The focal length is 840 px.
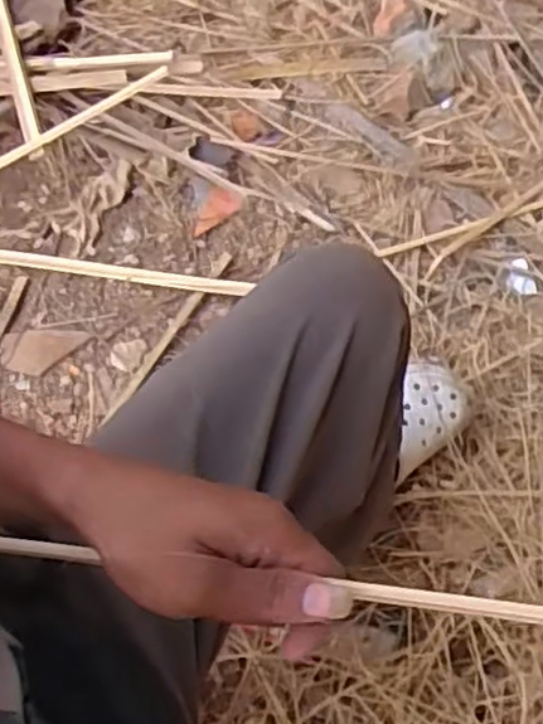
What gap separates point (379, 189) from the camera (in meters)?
1.15

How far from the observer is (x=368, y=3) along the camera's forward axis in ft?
4.22

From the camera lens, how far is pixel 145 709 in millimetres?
502

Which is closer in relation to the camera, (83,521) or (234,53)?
(83,521)

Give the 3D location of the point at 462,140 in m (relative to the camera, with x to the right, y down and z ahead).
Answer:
(0.269, -0.312, 1.173)

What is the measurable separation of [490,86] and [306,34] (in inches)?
11.19

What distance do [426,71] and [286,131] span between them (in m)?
0.22

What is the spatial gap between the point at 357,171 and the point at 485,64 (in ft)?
0.89

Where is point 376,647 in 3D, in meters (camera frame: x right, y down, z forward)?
(0.108, 0.296, 0.873)

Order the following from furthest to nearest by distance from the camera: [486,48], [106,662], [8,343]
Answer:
[486,48]
[8,343]
[106,662]

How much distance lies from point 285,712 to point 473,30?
98.9cm

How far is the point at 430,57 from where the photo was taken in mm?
1200

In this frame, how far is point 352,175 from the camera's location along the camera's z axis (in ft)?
3.80

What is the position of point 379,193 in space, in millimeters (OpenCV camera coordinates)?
(150, -234, 1153)

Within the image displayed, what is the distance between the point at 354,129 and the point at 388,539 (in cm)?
59.6

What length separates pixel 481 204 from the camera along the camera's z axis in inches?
44.37

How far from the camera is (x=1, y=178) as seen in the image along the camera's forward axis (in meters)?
1.23

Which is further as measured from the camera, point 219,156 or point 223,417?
point 219,156

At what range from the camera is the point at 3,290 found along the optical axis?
114.0 cm

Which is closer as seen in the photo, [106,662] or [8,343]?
[106,662]

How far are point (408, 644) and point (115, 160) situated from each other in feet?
2.55

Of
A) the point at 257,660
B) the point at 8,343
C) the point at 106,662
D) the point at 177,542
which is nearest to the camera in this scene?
the point at 177,542

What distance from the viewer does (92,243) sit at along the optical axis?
1171 millimetres
